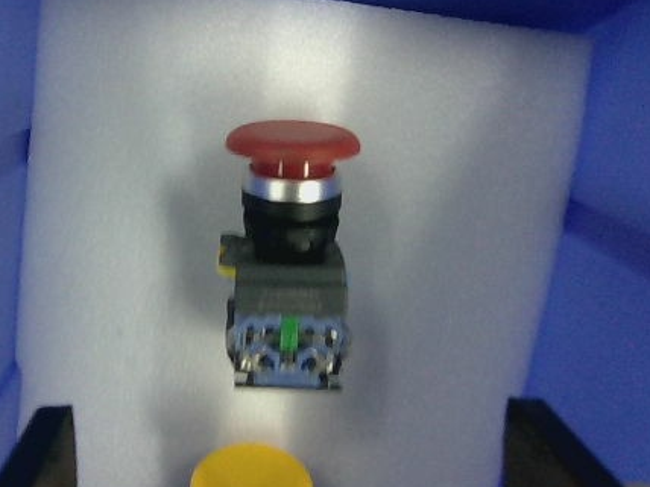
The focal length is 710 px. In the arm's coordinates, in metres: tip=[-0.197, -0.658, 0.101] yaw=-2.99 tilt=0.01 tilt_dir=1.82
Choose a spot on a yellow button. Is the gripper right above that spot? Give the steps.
Yellow button: at (246, 484)
Where the gripper would land: (274, 340)
Error right in the image ≈ -0.009 m
Error up in the image ≈ -0.053 m
Image right, in the arm's axes = (cos(yaw), sin(yaw)) = (cos(-2.99), sin(-2.99)) = (-0.989, -0.151)
Image up, in the arm's axes = (-sin(yaw), cos(yaw)) = (0.151, -0.989)
Move = error right × image right + error up × image up = -0.009 × (-0.989, -0.151) + (-0.053) × (0.151, -0.989) = (0.001, 0.054) m
Goal = tip + move = (-0.197, -0.658) + (0.001, 0.054) = (-0.196, -0.604) m
Distance to move = √(0.001² + 0.054²) = 0.054 m
Lined up (within 0.02 m)? 0.054 ≥ 0.02, so no
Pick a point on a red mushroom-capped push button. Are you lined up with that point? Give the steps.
Red mushroom-capped push button: at (286, 149)
Where the gripper would land: (274, 340)
Error right in the image ≈ 0.004 m
Error up in the image ≈ 0.057 m
Image right, in the arm's axes = (cos(yaw), sin(yaw)) = (cos(-2.99), sin(-2.99)) = (-0.989, -0.151)
Image up, in the arm's axes = (-sin(yaw), cos(yaw)) = (0.151, -0.989)
Move = error right × image right + error up × image up = 0.004 × (-0.989, -0.151) + 0.057 × (0.151, -0.989) = (0.005, -0.057) m
Goal = tip + move = (-0.197, -0.658) + (0.005, -0.057) = (-0.192, -0.715) m
Distance to move = √(0.005² + (-0.057)²) = 0.057 m
Lined up (within 0.02 m)? 0.057 ≥ 0.02, so no
